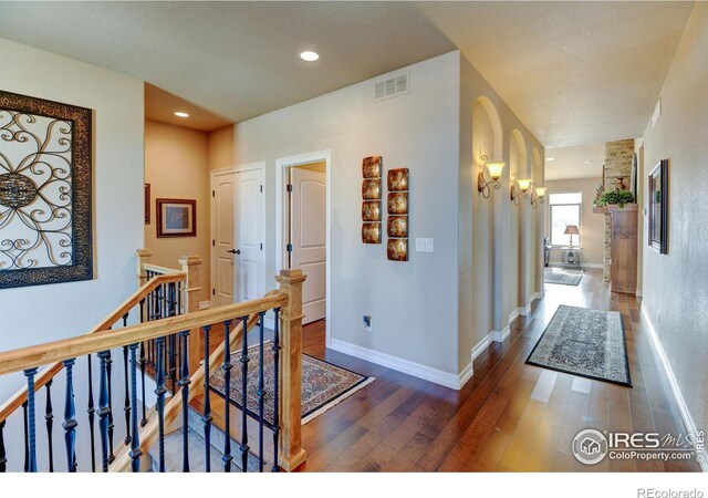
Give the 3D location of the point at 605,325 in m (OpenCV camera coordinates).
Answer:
(3.28, 1.00, 4.55)

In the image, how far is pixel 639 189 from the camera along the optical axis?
6.17 metres

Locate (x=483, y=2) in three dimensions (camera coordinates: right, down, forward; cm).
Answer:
(84, -158, 225)

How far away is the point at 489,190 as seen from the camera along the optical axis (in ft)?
12.3

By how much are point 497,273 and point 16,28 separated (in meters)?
4.79

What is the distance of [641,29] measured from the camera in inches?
101

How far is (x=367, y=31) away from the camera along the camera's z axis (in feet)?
8.42

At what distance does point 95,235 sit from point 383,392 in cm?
298

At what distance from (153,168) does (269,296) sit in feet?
12.4

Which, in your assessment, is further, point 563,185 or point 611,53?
point 563,185

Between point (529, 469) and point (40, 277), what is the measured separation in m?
3.90

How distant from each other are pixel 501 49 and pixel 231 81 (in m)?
2.50

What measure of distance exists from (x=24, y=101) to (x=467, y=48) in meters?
3.62

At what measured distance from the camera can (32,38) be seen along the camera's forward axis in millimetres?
2744

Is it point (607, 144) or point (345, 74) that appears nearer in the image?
point (345, 74)

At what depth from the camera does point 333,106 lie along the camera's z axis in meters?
3.70

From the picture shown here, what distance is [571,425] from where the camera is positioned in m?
2.35

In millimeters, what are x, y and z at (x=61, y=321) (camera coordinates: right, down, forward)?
(-2574, 637, 3074)

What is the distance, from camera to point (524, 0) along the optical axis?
7.32ft

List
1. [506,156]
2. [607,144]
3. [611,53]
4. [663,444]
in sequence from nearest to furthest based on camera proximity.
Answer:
[663,444]
[611,53]
[506,156]
[607,144]

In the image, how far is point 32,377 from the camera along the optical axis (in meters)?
1.21

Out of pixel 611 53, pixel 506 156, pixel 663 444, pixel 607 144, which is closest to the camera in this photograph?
pixel 663 444

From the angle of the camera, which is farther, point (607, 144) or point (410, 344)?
point (607, 144)
